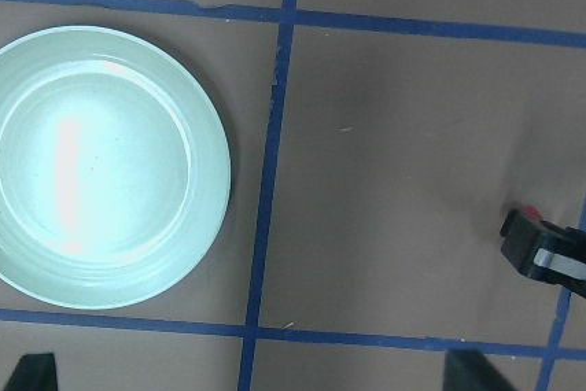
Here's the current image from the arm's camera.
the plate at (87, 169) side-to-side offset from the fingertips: Left: 101 mm.
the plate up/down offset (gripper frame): Up: 5 mm.
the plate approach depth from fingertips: 302 mm.
